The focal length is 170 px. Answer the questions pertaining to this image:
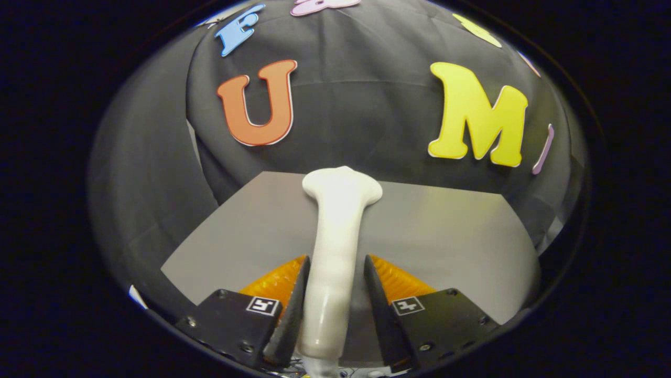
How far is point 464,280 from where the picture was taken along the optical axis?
89 millimetres

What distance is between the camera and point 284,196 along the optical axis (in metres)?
0.21

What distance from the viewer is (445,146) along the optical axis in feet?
1.15

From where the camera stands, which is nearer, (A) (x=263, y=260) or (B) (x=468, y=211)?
(A) (x=263, y=260)

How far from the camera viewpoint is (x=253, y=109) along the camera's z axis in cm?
36.8

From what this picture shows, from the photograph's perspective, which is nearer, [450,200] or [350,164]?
[450,200]

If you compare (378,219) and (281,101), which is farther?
(281,101)

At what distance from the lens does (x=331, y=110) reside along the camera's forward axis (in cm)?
35.5

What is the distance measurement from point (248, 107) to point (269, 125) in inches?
3.88

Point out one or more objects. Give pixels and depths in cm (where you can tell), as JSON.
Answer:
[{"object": "white garment steamer", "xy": [338, 231]}, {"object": "grey table", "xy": [445, 236], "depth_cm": 13.7}]

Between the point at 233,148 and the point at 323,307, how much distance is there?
549 millimetres

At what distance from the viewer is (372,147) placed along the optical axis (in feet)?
1.29

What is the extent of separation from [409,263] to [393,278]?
34mm

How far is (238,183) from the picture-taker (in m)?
0.52

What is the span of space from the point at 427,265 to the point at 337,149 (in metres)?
0.36

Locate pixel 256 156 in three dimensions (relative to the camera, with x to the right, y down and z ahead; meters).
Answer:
(-0.252, -0.118, 0.456)

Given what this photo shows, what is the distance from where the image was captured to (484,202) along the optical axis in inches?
6.84

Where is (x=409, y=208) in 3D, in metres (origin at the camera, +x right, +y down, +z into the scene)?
(0.079, 0.022, 0.181)
